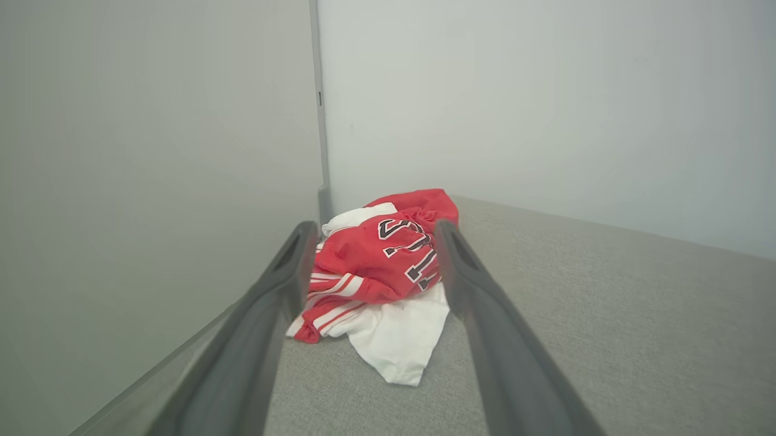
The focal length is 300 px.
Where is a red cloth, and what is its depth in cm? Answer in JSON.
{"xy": [376, 267], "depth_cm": 28.8}
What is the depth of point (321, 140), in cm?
88.2
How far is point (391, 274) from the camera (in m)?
0.282
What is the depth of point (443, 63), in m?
0.660
